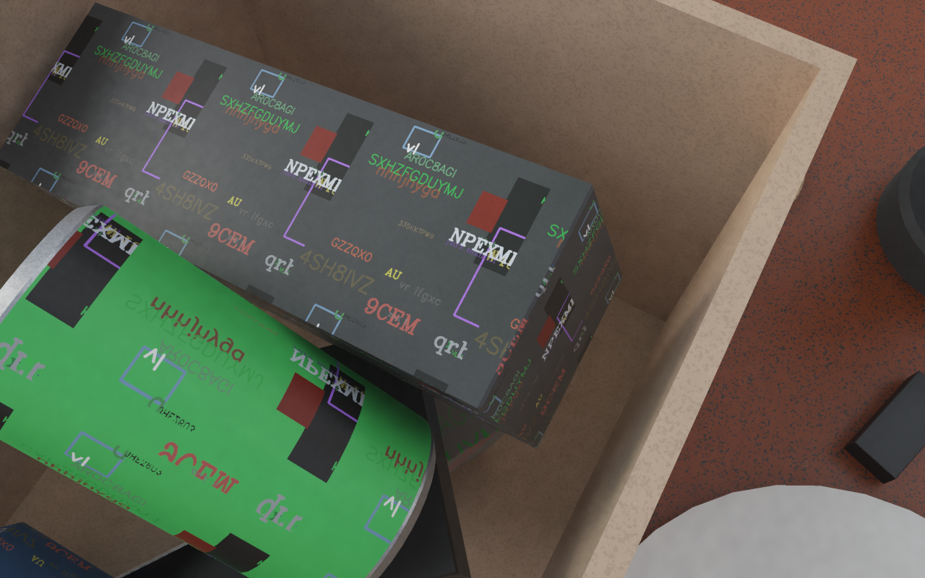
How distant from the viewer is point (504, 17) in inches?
12.40

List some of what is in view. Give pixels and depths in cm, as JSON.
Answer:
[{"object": "box", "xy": [332, 213], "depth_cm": 24.6}]

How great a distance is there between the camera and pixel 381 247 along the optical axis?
0.237 meters

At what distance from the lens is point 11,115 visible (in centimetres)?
30.1

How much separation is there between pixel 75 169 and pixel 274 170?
0.243 feet

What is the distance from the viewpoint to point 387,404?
24.9 centimetres

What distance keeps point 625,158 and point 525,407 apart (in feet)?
0.469

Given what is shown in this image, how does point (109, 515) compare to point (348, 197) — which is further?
point (109, 515)

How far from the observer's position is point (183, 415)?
0.692 ft

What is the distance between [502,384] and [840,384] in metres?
0.296

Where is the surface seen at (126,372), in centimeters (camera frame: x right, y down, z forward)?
(-8.2, 2.0, 20.6)

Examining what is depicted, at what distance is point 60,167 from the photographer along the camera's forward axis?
28.1 centimetres

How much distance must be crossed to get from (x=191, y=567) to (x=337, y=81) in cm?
24.5

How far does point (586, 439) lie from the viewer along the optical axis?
43.4cm

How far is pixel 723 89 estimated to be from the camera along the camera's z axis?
289mm

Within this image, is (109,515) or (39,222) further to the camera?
(109,515)

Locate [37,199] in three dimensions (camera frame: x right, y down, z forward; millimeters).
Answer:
(-167, -35, 333)
